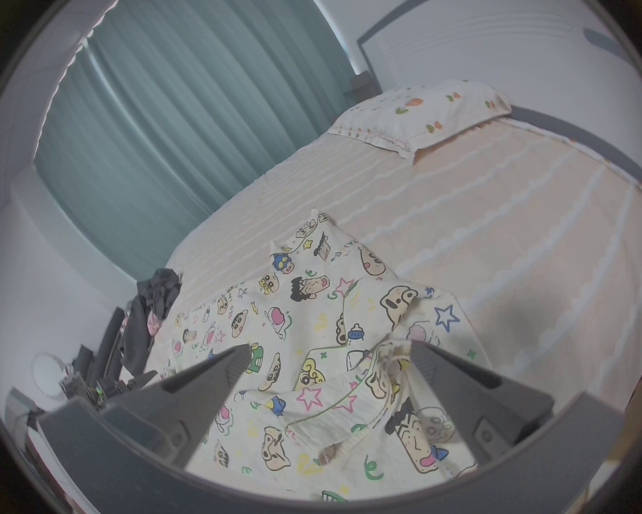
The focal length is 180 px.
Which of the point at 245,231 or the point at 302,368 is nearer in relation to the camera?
the point at 302,368

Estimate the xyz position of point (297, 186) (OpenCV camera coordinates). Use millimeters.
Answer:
(-82, -240, 595)

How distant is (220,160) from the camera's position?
1.256 metres

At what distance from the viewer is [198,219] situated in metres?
1.528

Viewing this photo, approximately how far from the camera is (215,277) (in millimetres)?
483

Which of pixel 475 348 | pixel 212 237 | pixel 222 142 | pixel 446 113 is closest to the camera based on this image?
pixel 475 348

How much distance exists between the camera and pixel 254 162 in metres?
1.331

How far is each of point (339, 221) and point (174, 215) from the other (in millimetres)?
1851

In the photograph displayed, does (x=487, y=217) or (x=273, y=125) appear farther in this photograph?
(x=273, y=125)

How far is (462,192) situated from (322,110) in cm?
145.5

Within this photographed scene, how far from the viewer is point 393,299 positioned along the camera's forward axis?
0.166 m

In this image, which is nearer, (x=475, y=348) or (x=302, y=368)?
(x=475, y=348)

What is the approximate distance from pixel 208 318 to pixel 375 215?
0.413 m

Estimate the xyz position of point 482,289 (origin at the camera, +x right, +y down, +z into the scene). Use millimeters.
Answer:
(164, 34, 145)

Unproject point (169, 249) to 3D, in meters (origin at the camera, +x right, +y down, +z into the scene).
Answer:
(-1.685, -0.080, 1.662)

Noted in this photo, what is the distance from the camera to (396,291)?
0.555 ft

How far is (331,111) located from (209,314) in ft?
5.245

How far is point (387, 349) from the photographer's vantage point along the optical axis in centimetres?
14.8

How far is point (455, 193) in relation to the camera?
23.8 cm

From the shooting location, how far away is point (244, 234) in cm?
56.4

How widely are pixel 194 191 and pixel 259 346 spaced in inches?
65.65

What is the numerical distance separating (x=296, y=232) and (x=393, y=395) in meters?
0.343

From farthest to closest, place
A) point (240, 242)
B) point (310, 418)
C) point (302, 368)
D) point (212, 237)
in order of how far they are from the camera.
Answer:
1. point (212, 237)
2. point (240, 242)
3. point (302, 368)
4. point (310, 418)
